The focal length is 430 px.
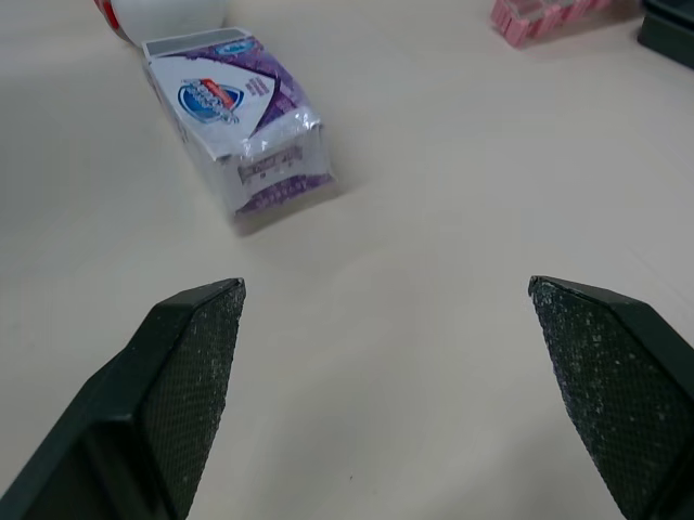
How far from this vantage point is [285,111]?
18.4 centimetres

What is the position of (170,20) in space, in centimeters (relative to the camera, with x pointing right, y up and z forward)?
(-10.8, 14.5, 24.6)

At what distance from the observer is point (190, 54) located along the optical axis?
20.8cm

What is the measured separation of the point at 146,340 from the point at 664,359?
0.261 feet

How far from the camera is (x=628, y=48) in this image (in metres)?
0.30

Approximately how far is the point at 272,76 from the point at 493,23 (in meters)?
0.20

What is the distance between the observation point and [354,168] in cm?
20.8

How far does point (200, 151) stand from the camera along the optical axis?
0.18 meters

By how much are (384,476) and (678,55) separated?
13.36 inches

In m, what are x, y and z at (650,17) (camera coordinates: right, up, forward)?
(0.203, 0.164, 0.277)

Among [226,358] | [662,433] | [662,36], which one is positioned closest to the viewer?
[662,433]

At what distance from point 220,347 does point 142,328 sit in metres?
0.02

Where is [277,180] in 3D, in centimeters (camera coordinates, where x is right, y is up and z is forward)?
(-3.2, 3.5, 18.1)

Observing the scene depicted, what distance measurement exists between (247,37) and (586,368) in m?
0.22

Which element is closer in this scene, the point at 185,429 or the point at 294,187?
the point at 185,429

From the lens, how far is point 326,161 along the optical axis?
0.19 meters

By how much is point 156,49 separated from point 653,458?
0.25m

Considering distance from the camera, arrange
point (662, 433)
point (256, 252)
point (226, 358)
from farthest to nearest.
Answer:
point (256, 252) > point (226, 358) > point (662, 433)

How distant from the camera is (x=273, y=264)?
172 millimetres

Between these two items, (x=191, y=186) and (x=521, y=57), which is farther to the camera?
(x=521, y=57)

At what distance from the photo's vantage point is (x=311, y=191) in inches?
7.80

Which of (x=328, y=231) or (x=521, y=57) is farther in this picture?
(x=521, y=57)

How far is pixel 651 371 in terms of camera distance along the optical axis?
0.06 m
